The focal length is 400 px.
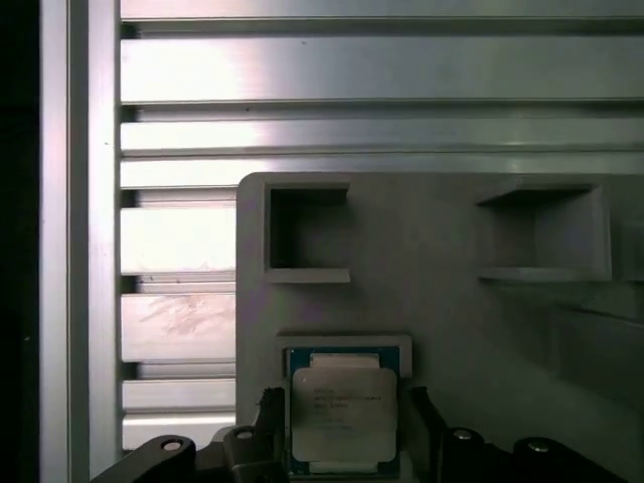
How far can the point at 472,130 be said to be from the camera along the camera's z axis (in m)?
0.188

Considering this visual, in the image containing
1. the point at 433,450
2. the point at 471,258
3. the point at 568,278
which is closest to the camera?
the point at 433,450

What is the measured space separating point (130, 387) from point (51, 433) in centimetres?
4.0

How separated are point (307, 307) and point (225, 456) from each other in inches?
3.27

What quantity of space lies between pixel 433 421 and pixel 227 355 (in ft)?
0.321

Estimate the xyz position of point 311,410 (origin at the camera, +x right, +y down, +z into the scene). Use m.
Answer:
(-0.004, 0.066, 0.161)

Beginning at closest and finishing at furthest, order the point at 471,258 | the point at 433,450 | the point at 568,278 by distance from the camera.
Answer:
1. the point at 433,450
2. the point at 568,278
3. the point at 471,258

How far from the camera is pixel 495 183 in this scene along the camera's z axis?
0.180 meters

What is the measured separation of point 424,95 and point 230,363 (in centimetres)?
15.5

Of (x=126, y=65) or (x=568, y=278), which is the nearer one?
(x=568, y=278)

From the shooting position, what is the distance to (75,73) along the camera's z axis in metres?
0.185

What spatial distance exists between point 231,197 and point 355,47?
9.2cm

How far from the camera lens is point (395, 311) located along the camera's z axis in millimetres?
178

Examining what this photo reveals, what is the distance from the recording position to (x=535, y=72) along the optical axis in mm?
189

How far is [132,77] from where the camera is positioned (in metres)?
0.186

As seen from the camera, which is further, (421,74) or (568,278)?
(421,74)

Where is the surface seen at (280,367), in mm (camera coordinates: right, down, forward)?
(-17, 50, 164)

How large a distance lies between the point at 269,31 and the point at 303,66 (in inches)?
0.96

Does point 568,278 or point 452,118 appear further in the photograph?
point 452,118

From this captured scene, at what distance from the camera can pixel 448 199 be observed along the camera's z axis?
0.180 metres

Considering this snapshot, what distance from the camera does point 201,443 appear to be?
181 mm

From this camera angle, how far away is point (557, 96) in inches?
7.42

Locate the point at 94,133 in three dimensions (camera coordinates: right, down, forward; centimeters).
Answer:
(-10.6, -5.3, 18.5)
